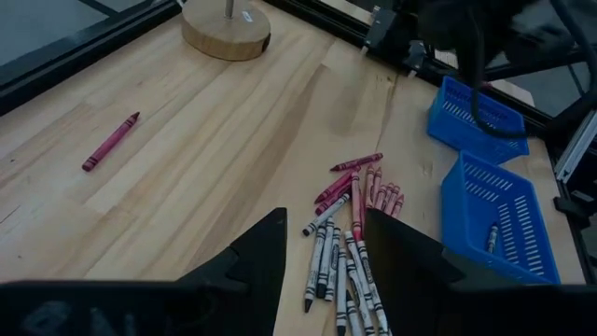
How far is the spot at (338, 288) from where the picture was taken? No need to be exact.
301 millimeters

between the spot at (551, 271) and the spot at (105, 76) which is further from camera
The spot at (105, 76)

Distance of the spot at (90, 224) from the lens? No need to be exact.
275 millimeters

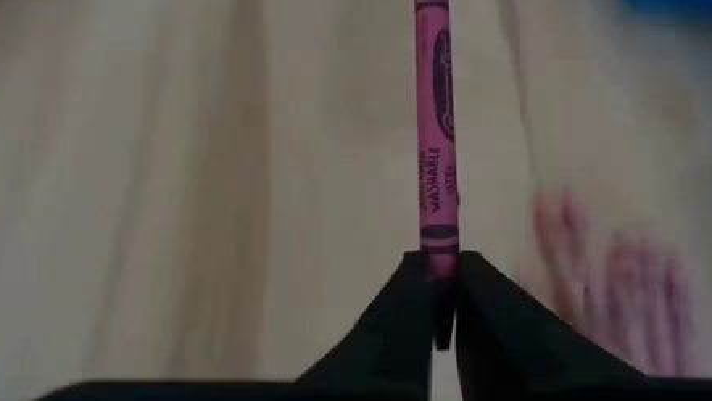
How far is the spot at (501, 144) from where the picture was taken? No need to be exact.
228 millimeters

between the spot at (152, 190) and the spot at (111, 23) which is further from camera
The spot at (111, 23)

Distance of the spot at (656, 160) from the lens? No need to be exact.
233 millimeters

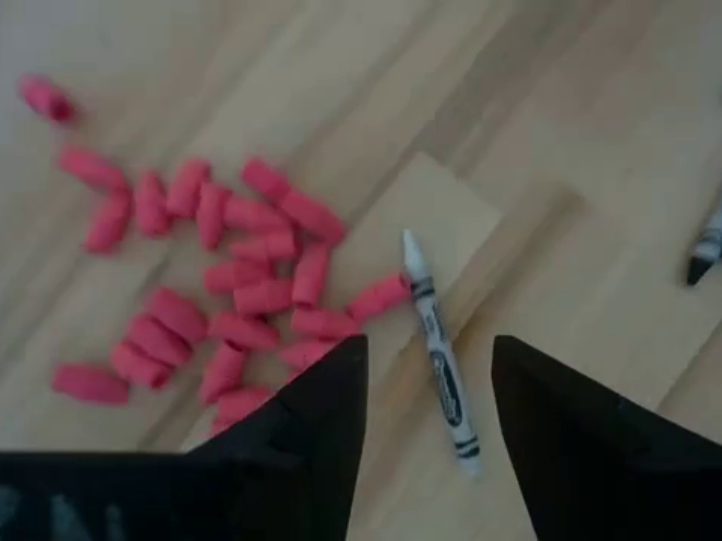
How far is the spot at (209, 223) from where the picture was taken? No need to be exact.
179 millimeters

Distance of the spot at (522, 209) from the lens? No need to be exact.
185 millimeters

